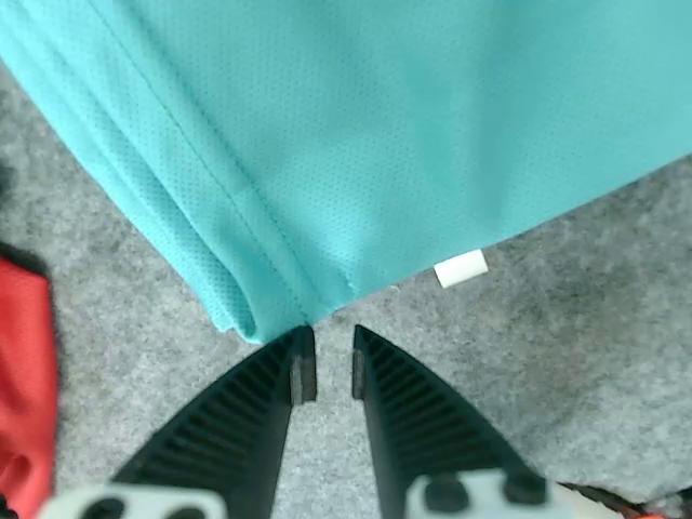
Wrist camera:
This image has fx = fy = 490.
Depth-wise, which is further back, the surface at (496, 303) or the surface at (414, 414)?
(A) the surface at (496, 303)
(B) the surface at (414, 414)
(A) the surface at (496, 303)
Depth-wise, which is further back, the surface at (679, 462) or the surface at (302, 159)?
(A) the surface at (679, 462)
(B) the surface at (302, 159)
(A) the surface at (679, 462)
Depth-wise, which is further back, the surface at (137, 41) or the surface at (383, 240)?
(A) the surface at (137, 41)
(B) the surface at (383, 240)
(B) the surface at (383, 240)
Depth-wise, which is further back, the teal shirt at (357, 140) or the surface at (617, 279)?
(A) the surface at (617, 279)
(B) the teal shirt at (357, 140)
(A) the surface at (617, 279)
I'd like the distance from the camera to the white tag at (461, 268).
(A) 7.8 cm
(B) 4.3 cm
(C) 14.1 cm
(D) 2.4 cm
(C) 14.1 cm
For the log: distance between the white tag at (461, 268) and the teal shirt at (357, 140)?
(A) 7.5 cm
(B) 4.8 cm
(B) 4.8 cm
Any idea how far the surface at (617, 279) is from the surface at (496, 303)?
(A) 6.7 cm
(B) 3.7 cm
(B) 3.7 cm
